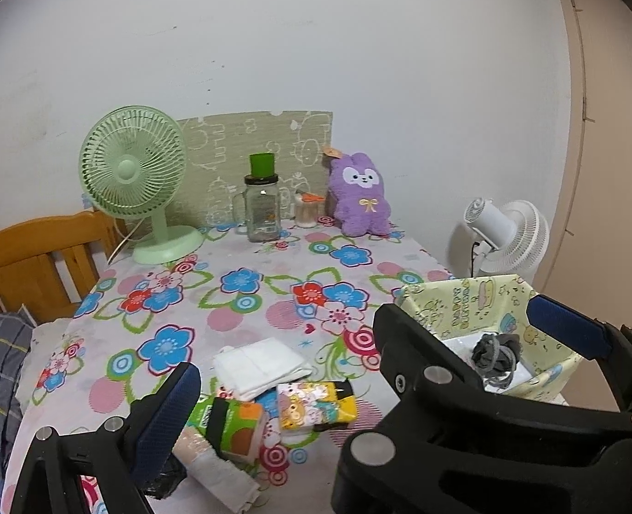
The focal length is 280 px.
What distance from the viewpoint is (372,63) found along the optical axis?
59.8cm

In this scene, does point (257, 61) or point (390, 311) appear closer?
point (390, 311)

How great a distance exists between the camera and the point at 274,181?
56.1 centimetres

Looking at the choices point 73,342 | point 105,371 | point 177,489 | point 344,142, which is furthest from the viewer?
point 344,142

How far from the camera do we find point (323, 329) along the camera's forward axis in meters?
0.365

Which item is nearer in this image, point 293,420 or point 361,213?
point 293,420

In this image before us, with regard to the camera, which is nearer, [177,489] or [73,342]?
[177,489]

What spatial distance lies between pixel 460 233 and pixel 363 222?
0.486 meters

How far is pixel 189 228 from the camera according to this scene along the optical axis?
2.070 feet

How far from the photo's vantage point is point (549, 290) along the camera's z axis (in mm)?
969

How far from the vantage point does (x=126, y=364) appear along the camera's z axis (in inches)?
11.15

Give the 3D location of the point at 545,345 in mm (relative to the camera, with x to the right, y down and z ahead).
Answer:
(279, 96, 245)

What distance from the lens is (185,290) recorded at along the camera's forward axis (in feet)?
1.436

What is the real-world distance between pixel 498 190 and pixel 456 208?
21.4cm

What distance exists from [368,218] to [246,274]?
0.992 ft

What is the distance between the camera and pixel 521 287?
29.8cm

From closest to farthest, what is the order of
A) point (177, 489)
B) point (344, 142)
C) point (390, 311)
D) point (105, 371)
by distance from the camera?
point (390, 311)
point (177, 489)
point (105, 371)
point (344, 142)

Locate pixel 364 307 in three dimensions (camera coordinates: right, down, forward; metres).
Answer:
(0.072, 0.074, 0.408)

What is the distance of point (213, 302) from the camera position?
41.1cm

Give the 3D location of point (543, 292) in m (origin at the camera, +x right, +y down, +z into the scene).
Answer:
(1.067, 0.132, 0.997)

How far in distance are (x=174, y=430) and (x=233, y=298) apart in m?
0.354

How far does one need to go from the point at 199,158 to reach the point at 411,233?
25.42 inches

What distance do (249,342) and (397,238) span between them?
435mm
